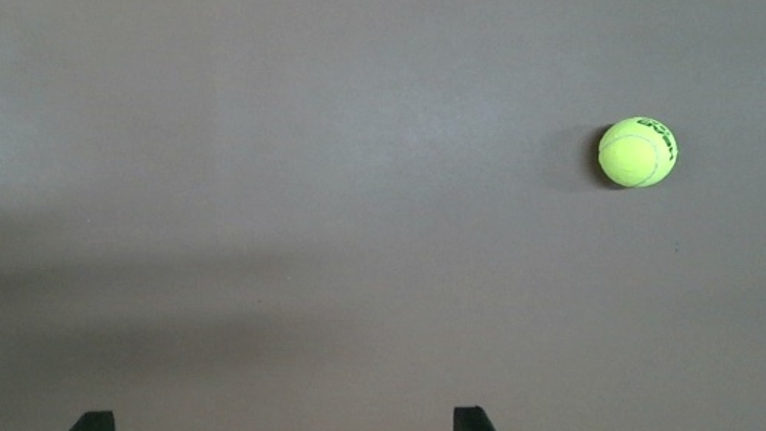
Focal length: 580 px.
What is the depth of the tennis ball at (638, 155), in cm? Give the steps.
Real size: about 6.3 cm
Edge pixels: (638, 117), (638, 185)
Size in pixels = 185 - 117 = 68 px
Depth = focal length * real size / size in pixels = 580 * 6.3 / 68 = 53.7 cm
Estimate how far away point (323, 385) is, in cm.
59.7
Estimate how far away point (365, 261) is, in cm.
58.8
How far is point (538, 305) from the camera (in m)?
0.589
